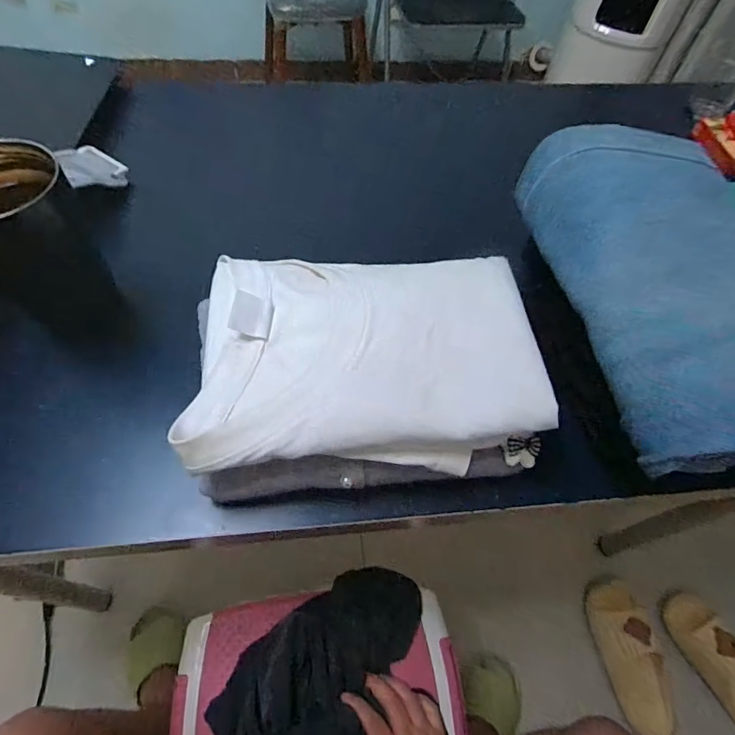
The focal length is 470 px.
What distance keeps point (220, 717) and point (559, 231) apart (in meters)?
0.56

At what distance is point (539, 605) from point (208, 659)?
0.71 m

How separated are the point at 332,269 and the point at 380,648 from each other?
1.369 feet

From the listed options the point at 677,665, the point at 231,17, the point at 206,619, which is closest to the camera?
the point at 206,619

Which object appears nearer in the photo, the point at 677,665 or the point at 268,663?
the point at 268,663

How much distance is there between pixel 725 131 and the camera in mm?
591

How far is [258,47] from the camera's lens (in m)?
1.81

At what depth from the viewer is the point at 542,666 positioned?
923mm

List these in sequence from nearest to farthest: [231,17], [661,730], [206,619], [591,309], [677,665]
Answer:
[591,309], [206,619], [661,730], [677,665], [231,17]

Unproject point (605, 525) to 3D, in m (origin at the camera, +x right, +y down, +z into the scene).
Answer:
(0.520, 0.345, 1.020)

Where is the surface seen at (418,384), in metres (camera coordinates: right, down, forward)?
(0.035, 0.012, 0.321)

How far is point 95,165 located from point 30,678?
1.05m

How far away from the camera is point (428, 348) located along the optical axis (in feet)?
1.10

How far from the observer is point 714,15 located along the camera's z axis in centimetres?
136.5

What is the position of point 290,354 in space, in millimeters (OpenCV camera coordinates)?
(-55, -9, 333)

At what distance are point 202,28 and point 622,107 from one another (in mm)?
1684

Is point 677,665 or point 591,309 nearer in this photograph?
point 591,309

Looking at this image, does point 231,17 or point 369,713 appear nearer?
point 369,713

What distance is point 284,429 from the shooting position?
301mm

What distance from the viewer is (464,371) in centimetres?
32.4

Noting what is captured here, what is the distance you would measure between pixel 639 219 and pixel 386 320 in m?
0.19

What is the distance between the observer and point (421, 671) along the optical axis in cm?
52.8

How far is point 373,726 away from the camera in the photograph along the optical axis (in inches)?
18.22
